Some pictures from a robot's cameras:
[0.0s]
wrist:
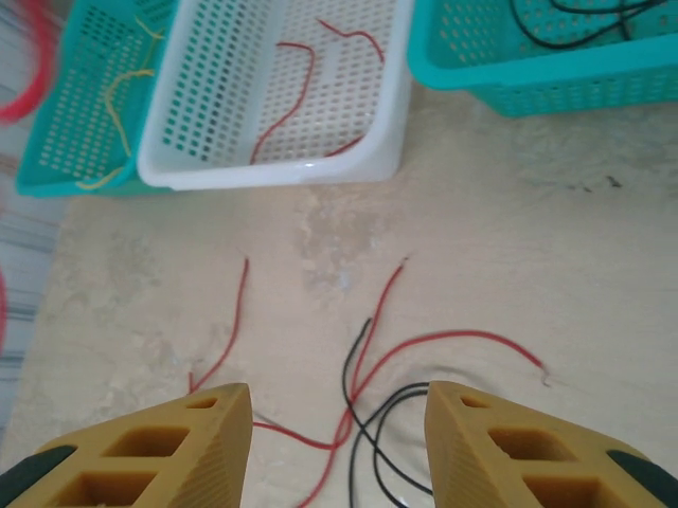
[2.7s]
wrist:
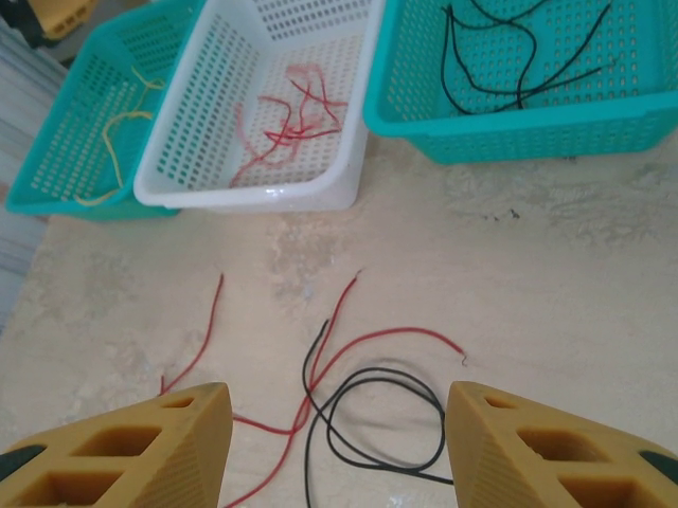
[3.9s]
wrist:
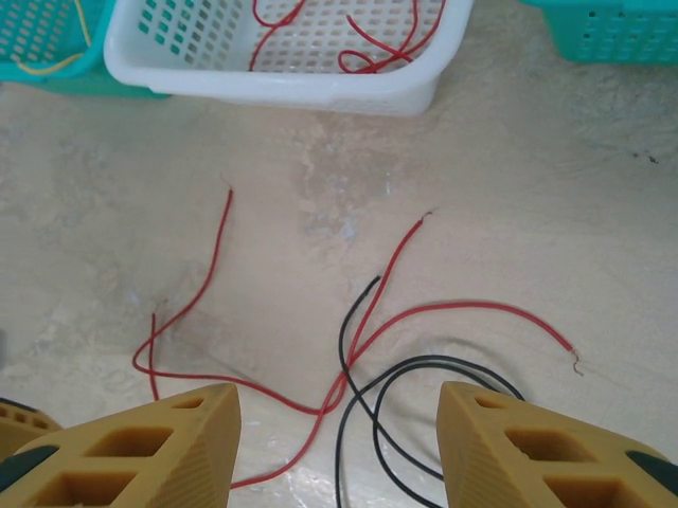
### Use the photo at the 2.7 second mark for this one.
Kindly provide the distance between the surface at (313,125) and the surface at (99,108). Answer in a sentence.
I'd say 407 mm.

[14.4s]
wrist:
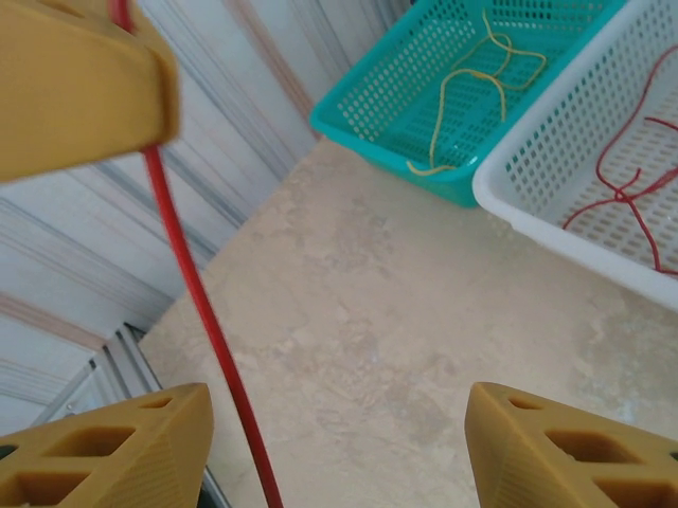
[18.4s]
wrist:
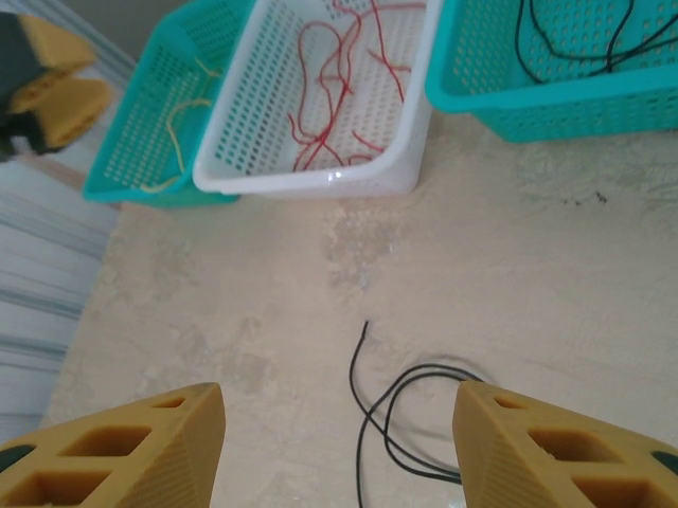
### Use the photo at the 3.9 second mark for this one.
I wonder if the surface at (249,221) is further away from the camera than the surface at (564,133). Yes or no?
yes

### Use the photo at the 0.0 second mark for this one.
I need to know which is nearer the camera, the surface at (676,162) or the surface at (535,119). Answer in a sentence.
Pretty sure it's the surface at (676,162).

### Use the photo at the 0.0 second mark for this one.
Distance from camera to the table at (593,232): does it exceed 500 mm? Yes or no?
no

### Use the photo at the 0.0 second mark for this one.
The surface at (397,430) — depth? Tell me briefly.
314 mm or so.

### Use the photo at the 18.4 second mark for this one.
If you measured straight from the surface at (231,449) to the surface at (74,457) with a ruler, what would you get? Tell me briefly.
410 mm

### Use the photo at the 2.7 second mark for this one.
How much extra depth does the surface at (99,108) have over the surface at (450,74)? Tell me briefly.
Approximately 224 mm.

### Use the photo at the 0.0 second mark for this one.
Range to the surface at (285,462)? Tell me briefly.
355 mm.

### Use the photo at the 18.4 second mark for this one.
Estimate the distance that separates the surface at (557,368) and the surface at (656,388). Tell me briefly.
Approximately 58 mm.

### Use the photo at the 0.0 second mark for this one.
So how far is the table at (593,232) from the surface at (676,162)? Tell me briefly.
Estimated: 65 mm.

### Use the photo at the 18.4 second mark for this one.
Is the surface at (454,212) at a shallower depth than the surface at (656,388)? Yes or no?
no

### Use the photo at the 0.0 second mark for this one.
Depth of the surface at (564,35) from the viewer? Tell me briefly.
Depth: 322 mm.

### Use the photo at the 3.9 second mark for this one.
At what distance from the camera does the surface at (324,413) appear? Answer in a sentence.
The surface at (324,413) sits about 302 mm away.

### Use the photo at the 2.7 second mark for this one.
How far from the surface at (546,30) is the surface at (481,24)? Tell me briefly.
Just about 73 mm.

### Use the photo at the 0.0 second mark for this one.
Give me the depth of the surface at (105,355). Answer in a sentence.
The camera is 522 mm from the surface at (105,355).

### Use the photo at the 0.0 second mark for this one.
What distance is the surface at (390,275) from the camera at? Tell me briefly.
351 mm from the camera.

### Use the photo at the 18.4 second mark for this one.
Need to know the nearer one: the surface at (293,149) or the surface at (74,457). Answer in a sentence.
The surface at (74,457) is nearer.

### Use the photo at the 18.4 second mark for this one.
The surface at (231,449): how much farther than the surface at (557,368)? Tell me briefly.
129 mm more distance.

